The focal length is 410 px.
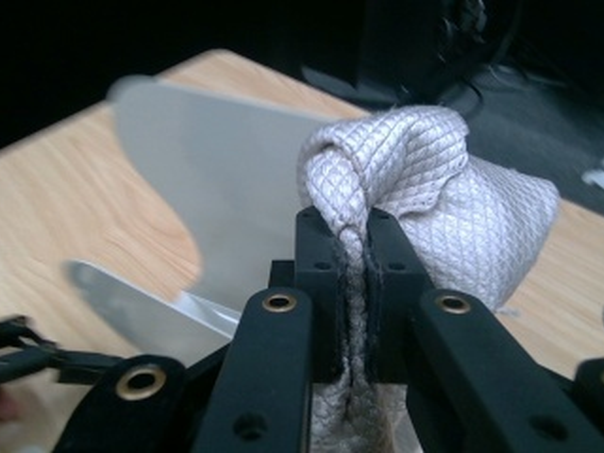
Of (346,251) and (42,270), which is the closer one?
(346,251)

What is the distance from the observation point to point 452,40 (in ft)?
4.920

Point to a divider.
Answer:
(202,180)

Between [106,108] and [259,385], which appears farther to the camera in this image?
[106,108]

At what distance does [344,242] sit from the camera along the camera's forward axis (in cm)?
9.2

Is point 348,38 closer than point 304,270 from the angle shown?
No

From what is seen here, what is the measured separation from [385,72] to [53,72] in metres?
1.083

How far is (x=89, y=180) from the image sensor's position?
398mm

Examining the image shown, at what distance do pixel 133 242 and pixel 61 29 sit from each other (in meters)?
0.657

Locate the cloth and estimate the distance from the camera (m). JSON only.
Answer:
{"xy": [446, 189], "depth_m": 0.112}

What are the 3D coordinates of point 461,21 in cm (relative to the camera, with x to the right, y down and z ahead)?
(58.5, -75.0, 148.3)

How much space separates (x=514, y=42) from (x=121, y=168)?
1.816m

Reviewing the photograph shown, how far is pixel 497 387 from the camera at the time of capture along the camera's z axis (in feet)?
0.172

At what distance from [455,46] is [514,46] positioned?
359 mm

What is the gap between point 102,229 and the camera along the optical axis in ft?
1.155

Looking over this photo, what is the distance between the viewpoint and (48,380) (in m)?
0.266

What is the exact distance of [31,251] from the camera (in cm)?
34.2

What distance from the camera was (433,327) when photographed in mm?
65

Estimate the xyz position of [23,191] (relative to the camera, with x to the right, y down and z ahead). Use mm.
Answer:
(-267, -33, 394)
